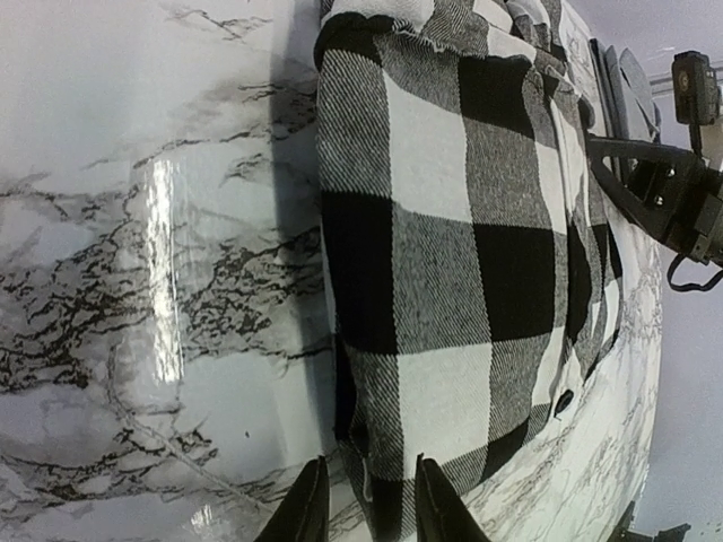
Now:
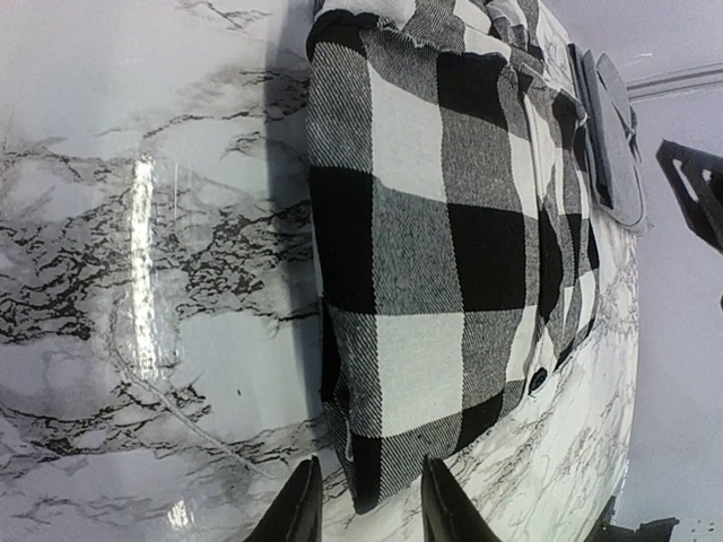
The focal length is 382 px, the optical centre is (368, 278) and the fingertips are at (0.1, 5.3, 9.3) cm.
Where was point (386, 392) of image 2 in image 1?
[408, 434]
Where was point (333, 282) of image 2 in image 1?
[350, 321]
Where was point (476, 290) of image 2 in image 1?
[504, 317]
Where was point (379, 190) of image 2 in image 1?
[399, 216]
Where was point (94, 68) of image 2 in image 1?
[77, 92]
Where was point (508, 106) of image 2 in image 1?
[534, 113]
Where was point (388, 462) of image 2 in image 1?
[409, 503]
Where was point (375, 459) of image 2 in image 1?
[396, 501]
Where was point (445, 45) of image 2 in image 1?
[467, 48]
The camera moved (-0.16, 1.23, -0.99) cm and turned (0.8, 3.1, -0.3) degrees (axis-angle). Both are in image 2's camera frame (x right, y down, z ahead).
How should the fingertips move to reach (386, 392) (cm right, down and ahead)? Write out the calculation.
Match in image 1: (408, 434)
Lens distortion: too large to triangulate
Estimated depth ≈ 11.0 cm
Right of the camera = (x − centre x) × depth ÷ focal length = (386 − 368) × 11.0 ÷ 382 = 0.5 cm
Down from the camera = (y − centre y) × depth ÷ focal length = (392 − 278) × 11.0 ÷ 382 = 3.3 cm
Offset = (right, down, depth) − fingertips = (0.5, 3.3, 11.0) − (0.1, 5.3, 9.3) = (0.4, -2.0, 1.7) cm
Between the fingers? no
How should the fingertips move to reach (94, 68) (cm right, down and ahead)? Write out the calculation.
Match in image 1: (77, 92)
Lens distortion: large, but it mostly cancels out here
Corrected for the turn = (77, 92) rotated by (-0.8, -3.1, 0.3) degrees = (46, 89)
Disparity in x = 46 − 94 = -48 px
Pixels from centre = 46 − 368 = -322 px
Depth = (focal length × move right − pixels from centre × move ahead) ÷ disparity = (382 × (-0.16) − (-322) × (-0.99)) ÷ (-48) = (-61.12 − 318.78) ÷ (-48) = -379.9 ÷ (-48) = 7.9 cm
Right of the camera ≈ -8.0 cm
Down from the camera ≈ -6.1 cm
Offset = (right, down, depth) − fingertips = (-8.0, -6.1, 7.9) − (0.1, 5.3, 9.3) = (-8.1, -11.4, -1.4) cm
Between the fingers? no
